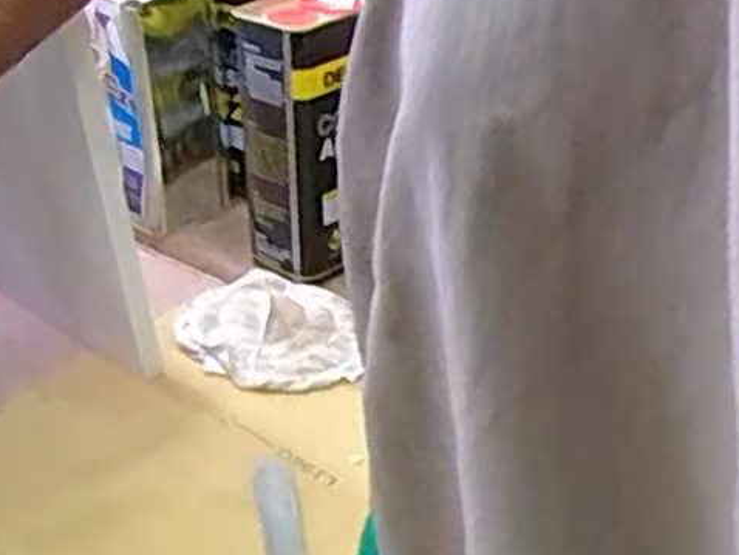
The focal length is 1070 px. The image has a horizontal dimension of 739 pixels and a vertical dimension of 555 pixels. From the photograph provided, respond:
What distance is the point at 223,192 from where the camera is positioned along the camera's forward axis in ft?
3.69

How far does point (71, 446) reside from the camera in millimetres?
804

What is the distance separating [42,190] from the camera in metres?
0.81

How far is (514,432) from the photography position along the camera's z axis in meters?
0.19

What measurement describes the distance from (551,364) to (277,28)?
2.484 feet

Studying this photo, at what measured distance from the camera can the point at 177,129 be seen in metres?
1.09

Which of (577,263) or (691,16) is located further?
(577,263)

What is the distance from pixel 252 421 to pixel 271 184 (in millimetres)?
239

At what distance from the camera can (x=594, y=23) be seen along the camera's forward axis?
16.3cm

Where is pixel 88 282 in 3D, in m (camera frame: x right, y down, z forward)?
(-0.242, 0.004, 0.905)

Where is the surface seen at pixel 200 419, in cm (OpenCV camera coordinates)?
(-13.2, 11.1, 81.9)

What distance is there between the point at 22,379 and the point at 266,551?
0.30 m

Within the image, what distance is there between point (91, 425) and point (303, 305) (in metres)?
0.22

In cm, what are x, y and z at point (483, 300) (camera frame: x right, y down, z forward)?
(1.9, 0.4, 18.4)

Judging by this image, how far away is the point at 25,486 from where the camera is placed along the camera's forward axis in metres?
0.77

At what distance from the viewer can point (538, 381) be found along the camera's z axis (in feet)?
0.62

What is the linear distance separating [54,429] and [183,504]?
5.78 inches

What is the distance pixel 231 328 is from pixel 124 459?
17.1cm

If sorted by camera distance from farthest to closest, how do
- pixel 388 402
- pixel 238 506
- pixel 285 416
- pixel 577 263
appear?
pixel 285 416
pixel 238 506
pixel 388 402
pixel 577 263

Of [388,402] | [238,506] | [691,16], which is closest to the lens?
[691,16]

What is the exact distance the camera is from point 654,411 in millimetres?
188

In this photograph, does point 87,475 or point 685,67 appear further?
point 87,475

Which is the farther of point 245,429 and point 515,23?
point 245,429
